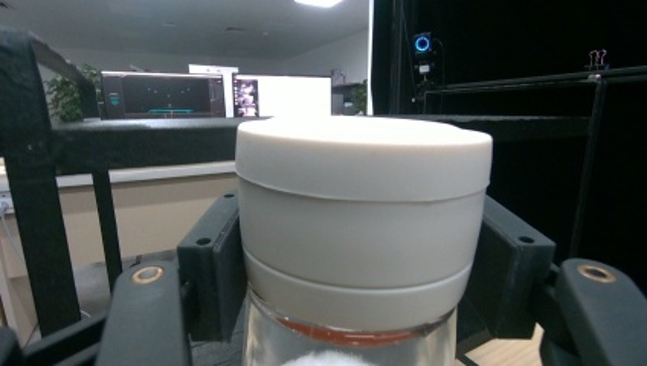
### Which is the far one, the spot at x=176, y=34 or the spot at x=252, y=220?
The farther one is the spot at x=176, y=34.

### Need depth of the wide white lid @ x=363, y=157 from the camera.
It's 5.6cm away.

### Tell me the distance from the viewpoint to the spot at x=484, y=109.
It's roughly 114.4cm from the lens.

### Is the spot at x=408, y=275 nearer to the point the photo was taken from than the spot at x=357, y=52? Reply YES or NO.
YES

### Say which is nearer to the lens: the spot at x=183, y=116 or the spot at x=345, y=337.
It looks like the spot at x=345, y=337 is nearer.

### What is the true 3D distance from the wide white lid @ x=363, y=157 to the spot at x=484, y=109?
Around 124.8cm, point to point.

### Quick check: how far is the spot at x=252, y=220 from the spot at x=357, y=52?
Somewhere around 493.8cm.

### distance from the spot at x=408, y=275 to the spot at x=176, y=34?
Just about 520.6cm.

